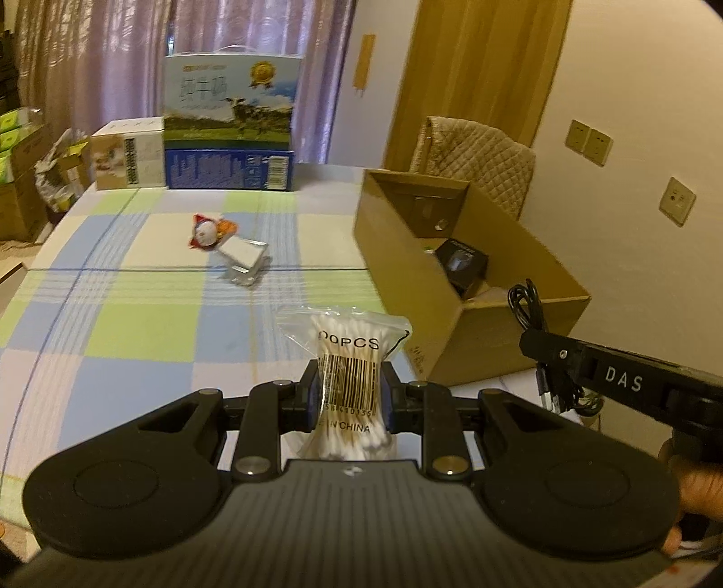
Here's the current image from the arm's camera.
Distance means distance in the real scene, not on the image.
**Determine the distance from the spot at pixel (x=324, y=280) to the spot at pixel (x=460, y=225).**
309 mm

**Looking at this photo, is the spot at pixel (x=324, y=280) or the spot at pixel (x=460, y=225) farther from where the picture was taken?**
the spot at pixel (x=460, y=225)

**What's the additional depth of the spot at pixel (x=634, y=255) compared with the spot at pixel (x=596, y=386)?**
513 mm

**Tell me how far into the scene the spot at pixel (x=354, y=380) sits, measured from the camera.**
138 mm

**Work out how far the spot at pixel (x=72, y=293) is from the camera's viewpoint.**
369 mm

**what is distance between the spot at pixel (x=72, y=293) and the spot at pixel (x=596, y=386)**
581 mm

